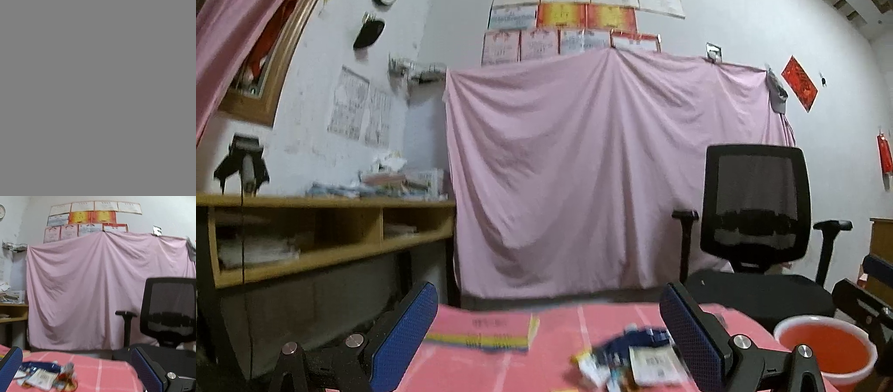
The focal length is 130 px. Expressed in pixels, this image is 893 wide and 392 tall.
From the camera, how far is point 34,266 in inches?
48.55

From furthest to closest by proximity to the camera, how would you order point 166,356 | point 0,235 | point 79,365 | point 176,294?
point 0,235, point 176,294, point 166,356, point 79,365

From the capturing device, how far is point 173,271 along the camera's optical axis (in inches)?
45.82

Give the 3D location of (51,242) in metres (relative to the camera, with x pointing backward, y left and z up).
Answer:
(-1.308, 0.495, 0.599)

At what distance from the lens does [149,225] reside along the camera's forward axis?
126.3 cm

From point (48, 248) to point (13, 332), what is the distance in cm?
104.7

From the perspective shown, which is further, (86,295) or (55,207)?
(55,207)

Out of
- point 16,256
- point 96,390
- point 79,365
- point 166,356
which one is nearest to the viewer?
point 96,390

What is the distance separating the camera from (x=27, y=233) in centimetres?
135.8

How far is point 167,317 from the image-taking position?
31.65 inches

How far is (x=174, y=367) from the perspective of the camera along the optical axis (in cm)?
42.3

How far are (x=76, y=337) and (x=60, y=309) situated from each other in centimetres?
30.0

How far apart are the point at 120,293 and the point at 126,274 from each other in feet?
0.630

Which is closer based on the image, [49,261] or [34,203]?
[49,261]

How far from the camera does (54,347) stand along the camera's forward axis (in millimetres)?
1131

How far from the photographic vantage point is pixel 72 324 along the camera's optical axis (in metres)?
1.154

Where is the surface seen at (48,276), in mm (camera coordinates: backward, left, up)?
(-1214, 481, 180)

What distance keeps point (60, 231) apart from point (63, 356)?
1334mm

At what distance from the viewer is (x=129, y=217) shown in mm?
1289

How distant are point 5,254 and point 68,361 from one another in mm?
1431

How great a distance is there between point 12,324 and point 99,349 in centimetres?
101.5

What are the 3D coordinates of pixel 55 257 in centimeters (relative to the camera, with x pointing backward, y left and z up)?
(-124.7, 42.5, 38.7)

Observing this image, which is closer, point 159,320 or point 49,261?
point 159,320
